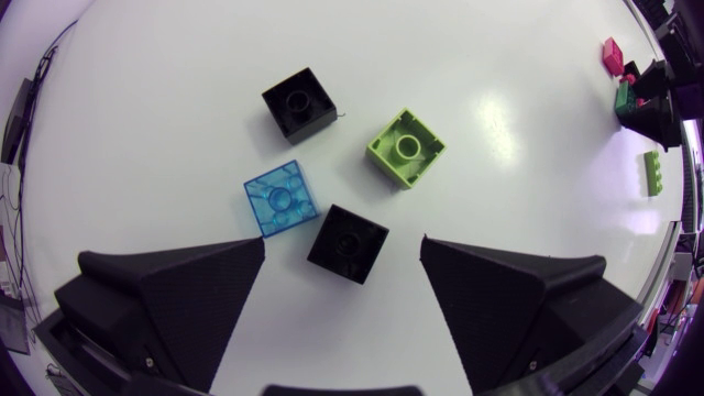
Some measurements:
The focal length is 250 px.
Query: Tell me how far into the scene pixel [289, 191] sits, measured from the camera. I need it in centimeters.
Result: 12.6 cm
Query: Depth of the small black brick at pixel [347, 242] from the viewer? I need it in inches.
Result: 4.9 in
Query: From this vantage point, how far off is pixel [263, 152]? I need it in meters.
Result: 0.150 m
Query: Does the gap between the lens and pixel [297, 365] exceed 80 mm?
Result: yes
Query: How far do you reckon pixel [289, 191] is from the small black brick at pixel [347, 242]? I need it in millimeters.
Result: 39 mm
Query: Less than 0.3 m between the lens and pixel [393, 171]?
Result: yes
